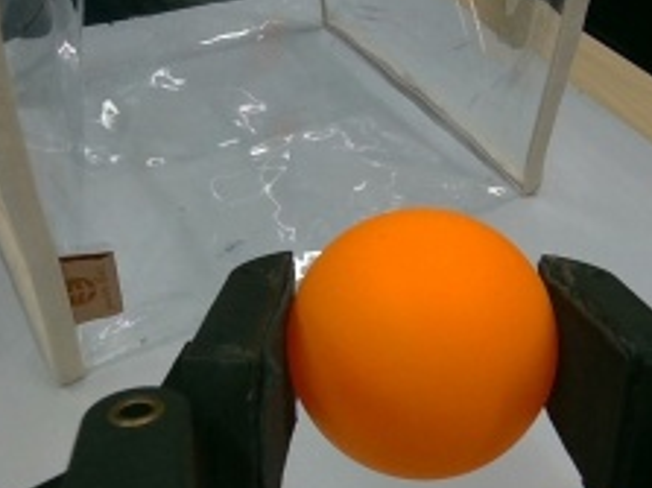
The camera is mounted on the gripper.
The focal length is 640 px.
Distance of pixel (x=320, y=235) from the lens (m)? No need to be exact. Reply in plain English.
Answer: The depth is 0.31 m.
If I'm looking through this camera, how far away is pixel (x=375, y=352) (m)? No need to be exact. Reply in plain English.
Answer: Somewhere near 0.08 m.
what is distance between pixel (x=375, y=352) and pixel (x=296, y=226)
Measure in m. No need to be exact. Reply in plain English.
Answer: Estimated: 0.24 m.
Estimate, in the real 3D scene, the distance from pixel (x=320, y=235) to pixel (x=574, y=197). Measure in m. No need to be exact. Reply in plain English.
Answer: About 0.14 m, straight-line.
